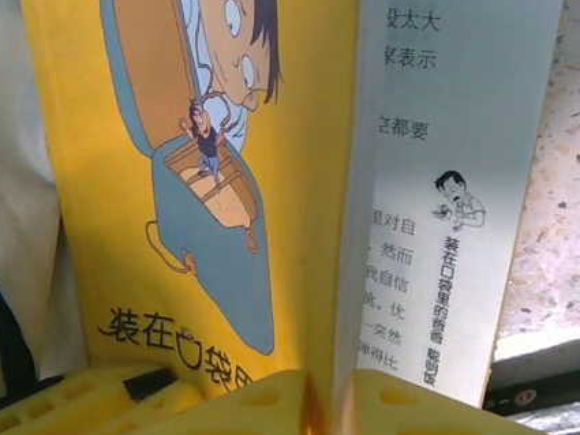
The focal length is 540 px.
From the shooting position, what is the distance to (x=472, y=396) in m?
0.148

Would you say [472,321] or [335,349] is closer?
[335,349]

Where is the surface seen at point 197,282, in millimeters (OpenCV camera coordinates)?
(-26, 19, 155)

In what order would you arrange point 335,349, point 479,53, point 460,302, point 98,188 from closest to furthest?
1. point 335,349
2. point 479,53
3. point 460,302
4. point 98,188

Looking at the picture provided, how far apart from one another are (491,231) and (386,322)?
0.133 ft

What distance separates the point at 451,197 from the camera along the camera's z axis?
0.421 feet

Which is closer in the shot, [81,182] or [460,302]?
[460,302]

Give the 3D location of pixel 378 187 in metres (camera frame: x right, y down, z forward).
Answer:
(0.023, -0.008, 0.136)

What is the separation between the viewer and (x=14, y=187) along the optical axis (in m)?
0.167

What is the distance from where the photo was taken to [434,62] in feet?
0.389

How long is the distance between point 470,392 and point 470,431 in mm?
85

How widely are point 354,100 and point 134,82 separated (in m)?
0.079

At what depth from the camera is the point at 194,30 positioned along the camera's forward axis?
0.121 meters

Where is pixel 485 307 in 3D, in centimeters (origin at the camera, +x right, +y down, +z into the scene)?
(5.1, 2.3, 13.7)

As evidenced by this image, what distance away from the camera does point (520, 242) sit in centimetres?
12.7

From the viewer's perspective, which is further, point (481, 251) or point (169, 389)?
point (169, 389)

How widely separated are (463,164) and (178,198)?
2.96 inches

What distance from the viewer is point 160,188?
0.150 meters

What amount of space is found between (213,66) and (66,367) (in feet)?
0.432

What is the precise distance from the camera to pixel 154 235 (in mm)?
159

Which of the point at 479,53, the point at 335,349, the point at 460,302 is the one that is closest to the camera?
the point at 335,349

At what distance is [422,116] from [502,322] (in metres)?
0.059

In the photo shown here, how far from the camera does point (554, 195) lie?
12.0 centimetres
